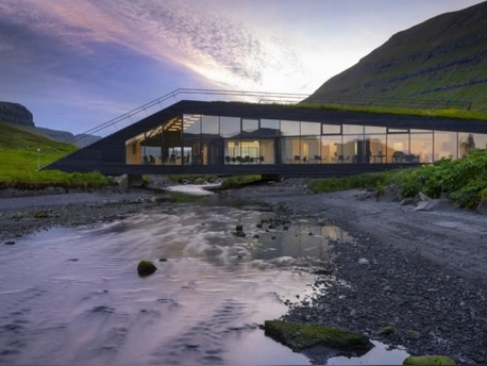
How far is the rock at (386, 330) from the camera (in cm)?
725.4
